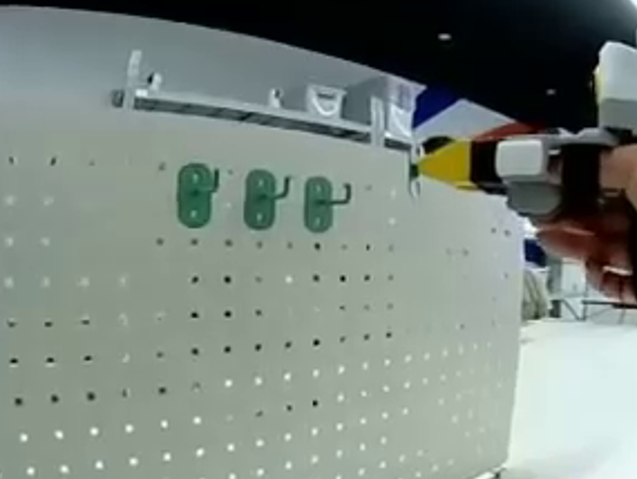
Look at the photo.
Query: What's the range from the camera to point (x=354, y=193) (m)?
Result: 0.398 m
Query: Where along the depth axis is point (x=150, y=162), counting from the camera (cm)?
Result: 30.6 cm
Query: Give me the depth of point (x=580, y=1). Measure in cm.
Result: 262.4 cm
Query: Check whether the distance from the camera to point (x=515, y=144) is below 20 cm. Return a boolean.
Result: false
